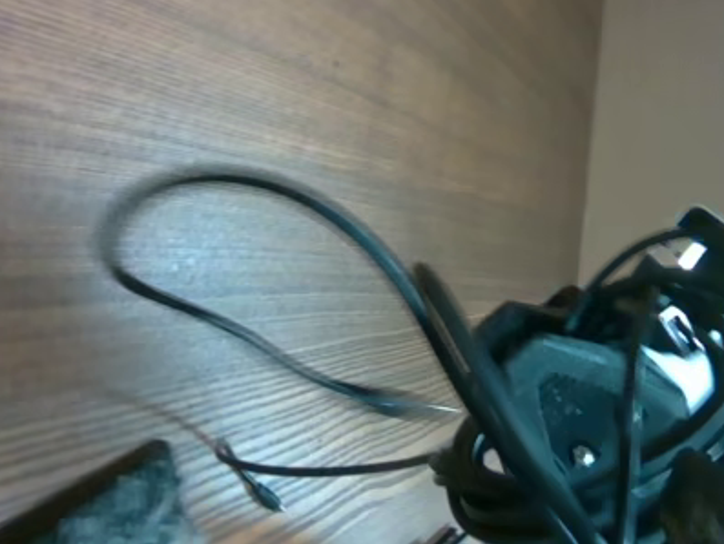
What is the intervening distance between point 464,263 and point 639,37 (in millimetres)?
544

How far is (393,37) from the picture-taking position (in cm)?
42.6

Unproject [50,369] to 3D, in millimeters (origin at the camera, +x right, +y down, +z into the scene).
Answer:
(-128, 40, 259)

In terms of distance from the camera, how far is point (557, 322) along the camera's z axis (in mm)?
219

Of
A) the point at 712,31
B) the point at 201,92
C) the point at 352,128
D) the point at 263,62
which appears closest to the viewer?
the point at 201,92

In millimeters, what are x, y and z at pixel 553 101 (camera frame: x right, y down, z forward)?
(240, -214, 716)

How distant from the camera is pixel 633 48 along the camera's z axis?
843mm

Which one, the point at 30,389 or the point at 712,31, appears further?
the point at 712,31

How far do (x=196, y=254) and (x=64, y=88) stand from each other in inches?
3.77

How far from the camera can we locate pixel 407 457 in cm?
51.5

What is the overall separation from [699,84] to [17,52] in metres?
0.846

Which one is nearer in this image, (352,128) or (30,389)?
(30,389)

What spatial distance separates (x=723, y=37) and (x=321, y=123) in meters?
0.704

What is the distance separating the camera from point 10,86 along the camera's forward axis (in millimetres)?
234

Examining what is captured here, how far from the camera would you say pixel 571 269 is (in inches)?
34.02

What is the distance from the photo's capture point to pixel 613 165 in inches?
33.95

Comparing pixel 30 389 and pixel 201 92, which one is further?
pixel 201 92

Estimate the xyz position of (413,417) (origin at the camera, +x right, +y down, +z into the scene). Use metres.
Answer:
(0.046, 0.126, 0.516)

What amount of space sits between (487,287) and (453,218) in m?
0.116

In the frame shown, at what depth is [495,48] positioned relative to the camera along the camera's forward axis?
0.563 m

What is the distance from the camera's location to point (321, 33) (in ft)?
1.200

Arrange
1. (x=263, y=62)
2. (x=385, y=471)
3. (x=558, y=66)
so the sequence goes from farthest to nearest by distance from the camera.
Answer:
(x=558, y=66) → (x=385, y=471) → (x=263, y=62)

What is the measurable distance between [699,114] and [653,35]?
13.9cm
